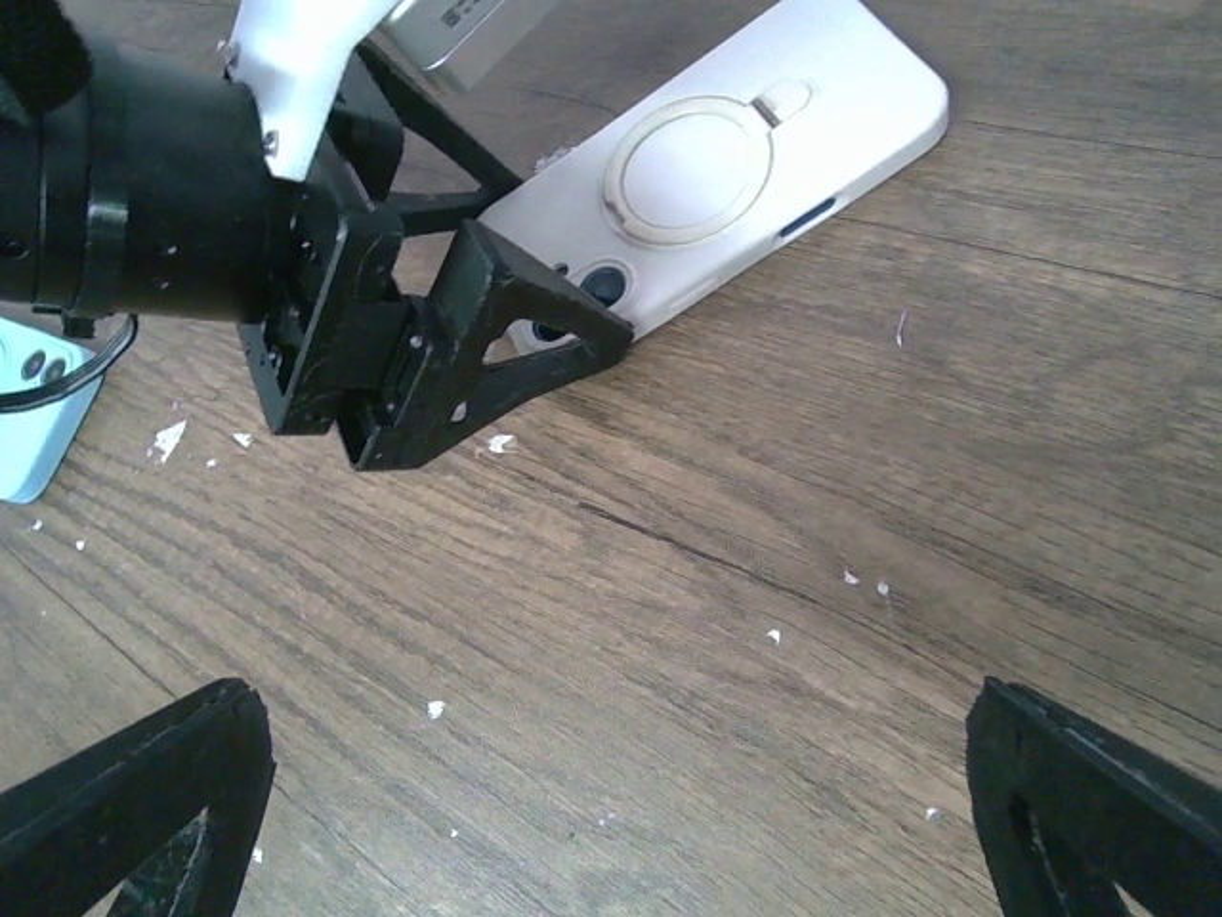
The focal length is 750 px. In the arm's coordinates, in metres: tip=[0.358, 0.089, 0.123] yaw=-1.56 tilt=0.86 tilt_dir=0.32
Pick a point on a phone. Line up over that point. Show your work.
Phone: at (35, 438)
Spot straight below the gripper: (761, 737)
Error right in the image ≈ -0.310 m
Error up in the image ≈ 0.122 m
Image right, in the arm's axes = (cos(yaw), sin(yaw)) = (cos(-1.56), sin(-1.56)) = (0.011, -1.000)
Image up, in the arm's axes = (-sin(yaw), cos(yaw)) = (1.000, 0.011)
Move = error right × image right + error up × image up = -0.310 × (0.011, -1.000) + 0.122 × (1.000, 0.011) = (0.119, 0.311) m
Goal = tip + move = (0.358, 0.089) + (0.119, 0.311) = (0.477, 0.400) m
Distance to move = √(0.119² + 0.311²) = 0.333 m
Lined up before the move (within 0.02 m)? 0.333 ≥ 0.02, so no
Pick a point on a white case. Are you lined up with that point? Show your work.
White case: at (812, 106)
Spot straight below the gripper: (761, 737)
Error right in the image ≈ 0.032 m
Error up in the image ≈ 0.184 m
Image right, in the arm's axes = (cos(yaw), sin(yaw)) = (cos(-1.56), sin(-1.56)) = (0.011, -1.000)
Image up, in the arm's axes = (-sin(yaw), cos(yaw)) = (1.000, 0.011)
Move = error right × image right + error up × image up = 0.032 × (0.011, -1.000) + 0.184 × (1.000, 0.011) = (0.184, -0.030) m
Goal = tip + move = (0.358, 0.089) + (0.184, -0.030) = (0.542, 0.059) m
Distance to move = √(0.184² + (-0.030)²) = 0.186 m
Lined up (within 0.02 m)? 0.186 ≥ 0.02, so no
